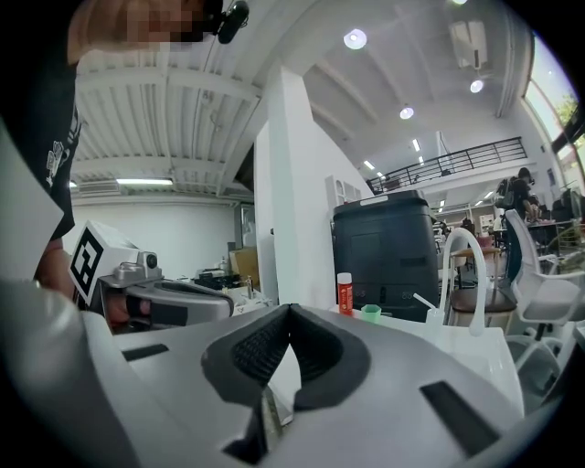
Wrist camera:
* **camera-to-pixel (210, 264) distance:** 3.38 meters
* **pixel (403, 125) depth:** 3.55 meters
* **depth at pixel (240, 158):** 2.04 meters
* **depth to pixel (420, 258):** 0.49 meters
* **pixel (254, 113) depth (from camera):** 1.25 meters
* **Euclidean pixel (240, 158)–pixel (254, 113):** 0.90 meters
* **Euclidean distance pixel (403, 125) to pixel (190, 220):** 7.89 meters
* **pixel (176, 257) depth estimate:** 2.93 meters
